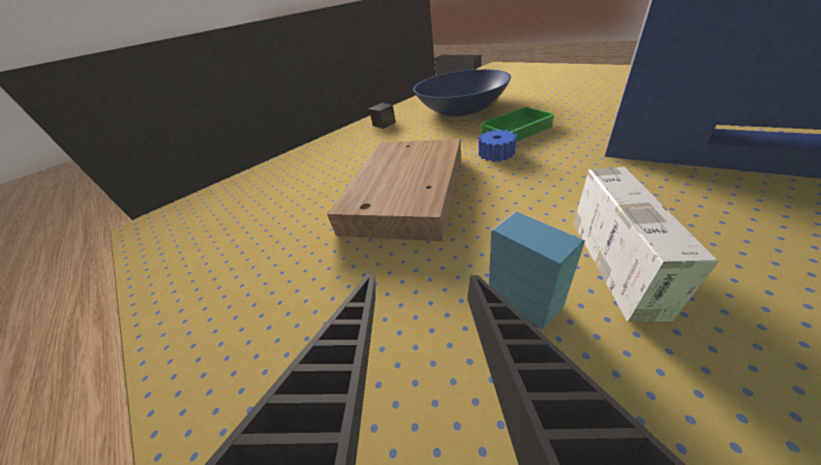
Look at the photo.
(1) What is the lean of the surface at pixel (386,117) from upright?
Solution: Approx. 1°
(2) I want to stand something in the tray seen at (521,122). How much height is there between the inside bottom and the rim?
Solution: Approx. 1.4 centimeters
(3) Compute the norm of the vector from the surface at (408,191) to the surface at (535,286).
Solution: Approx. 16.1 centimeters
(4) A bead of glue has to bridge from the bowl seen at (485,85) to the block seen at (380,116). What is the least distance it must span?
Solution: Approx. 4.3 centimeters
